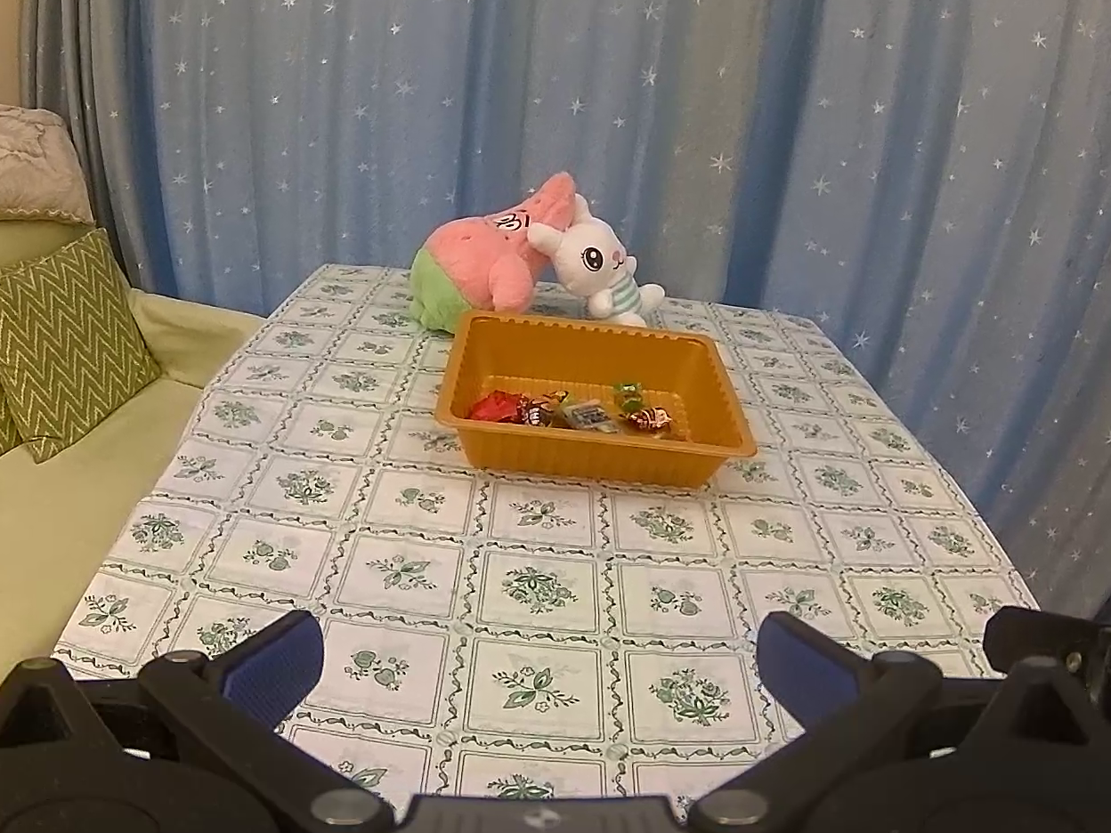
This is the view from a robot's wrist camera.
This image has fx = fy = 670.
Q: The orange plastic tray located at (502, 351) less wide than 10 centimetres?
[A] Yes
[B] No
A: B
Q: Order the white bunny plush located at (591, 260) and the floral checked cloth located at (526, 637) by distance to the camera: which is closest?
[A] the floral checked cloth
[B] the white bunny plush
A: A
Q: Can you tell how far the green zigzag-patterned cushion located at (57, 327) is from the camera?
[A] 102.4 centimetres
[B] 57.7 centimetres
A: A
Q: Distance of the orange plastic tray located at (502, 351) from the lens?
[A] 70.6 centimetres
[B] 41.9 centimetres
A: A
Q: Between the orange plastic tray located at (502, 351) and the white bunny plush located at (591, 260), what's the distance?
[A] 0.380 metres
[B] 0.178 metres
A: B
